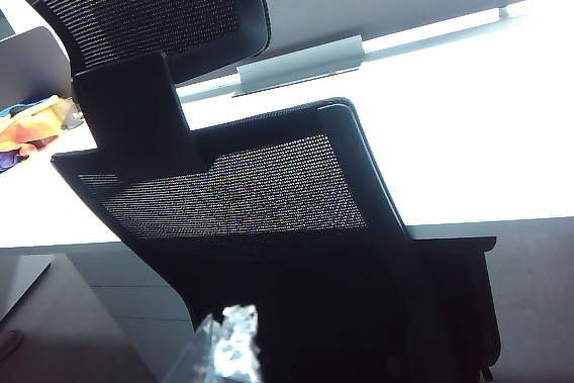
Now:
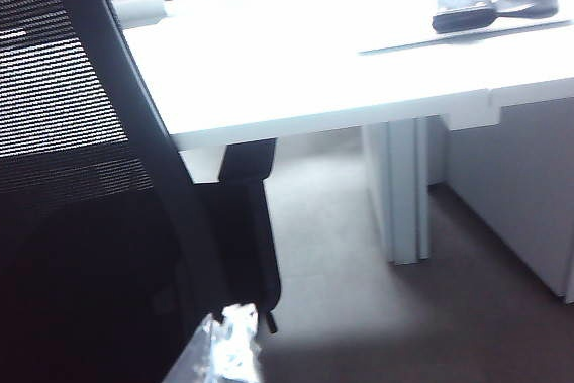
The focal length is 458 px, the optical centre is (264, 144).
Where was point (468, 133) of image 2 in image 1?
out of view
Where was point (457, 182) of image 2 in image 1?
out of view
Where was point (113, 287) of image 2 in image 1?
[347, 338]
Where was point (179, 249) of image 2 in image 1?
[408, 316]
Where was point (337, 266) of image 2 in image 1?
[551, 302]
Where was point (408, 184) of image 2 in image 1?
out of view
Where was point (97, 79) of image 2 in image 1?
[349, 189]
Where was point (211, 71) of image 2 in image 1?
[427, 137]
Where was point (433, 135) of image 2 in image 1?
out of view
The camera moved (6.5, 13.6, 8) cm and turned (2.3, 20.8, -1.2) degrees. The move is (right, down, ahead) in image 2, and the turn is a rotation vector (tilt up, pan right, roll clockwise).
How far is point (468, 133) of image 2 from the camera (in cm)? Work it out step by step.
Same point in image 1: out of view, so can't triangulate
Estimated depth ≈ 132.8 cm
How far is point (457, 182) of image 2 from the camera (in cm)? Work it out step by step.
Same point in image 1: out of view, so can't triangulate
Estimated depth ≈ 145.7 cm
